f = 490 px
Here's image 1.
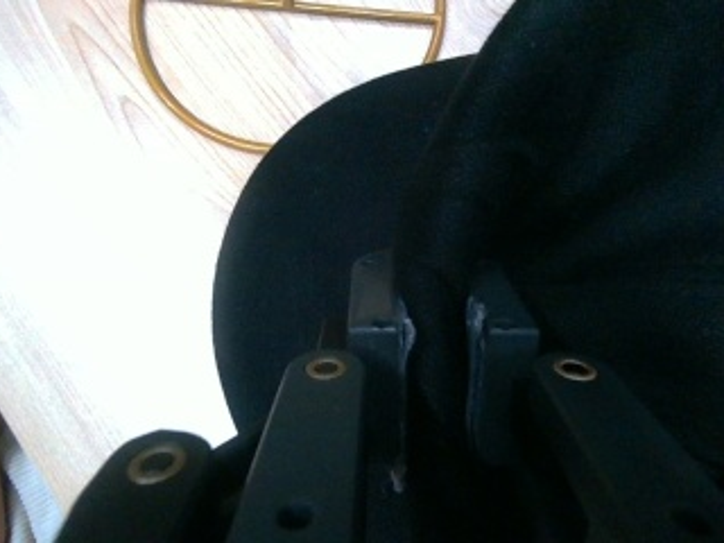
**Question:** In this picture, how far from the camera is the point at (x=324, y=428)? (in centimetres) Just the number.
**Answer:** 6.2

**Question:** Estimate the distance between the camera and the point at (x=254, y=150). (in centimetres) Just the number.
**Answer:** 24.4

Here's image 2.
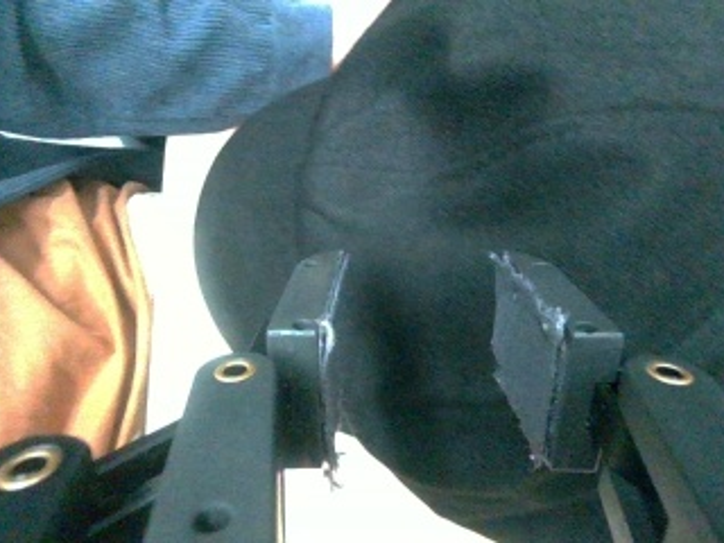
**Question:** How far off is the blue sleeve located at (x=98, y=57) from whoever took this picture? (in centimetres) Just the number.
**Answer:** 32.3

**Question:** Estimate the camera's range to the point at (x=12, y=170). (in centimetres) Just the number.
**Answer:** 39.2

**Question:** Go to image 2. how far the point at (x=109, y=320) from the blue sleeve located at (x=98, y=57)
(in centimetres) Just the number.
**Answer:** 18.3

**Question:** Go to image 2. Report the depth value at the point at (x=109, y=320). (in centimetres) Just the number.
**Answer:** 36.9

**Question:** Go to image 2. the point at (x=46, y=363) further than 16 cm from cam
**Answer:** yes

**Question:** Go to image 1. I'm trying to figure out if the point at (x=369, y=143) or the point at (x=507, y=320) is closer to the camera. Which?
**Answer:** point at (x=507, y=320)

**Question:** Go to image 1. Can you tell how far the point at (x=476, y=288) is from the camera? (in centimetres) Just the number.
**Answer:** 9.3

